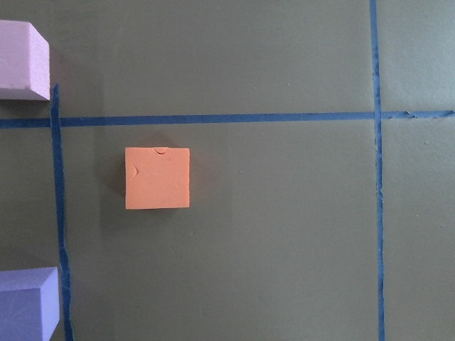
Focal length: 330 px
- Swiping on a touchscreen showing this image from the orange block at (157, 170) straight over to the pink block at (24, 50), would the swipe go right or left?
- Left.
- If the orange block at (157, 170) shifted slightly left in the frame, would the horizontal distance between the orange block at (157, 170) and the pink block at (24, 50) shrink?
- Yes.
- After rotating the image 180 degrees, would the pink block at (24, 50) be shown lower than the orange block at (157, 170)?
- Yes.
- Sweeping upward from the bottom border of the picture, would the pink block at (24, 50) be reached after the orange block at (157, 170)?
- Yes.
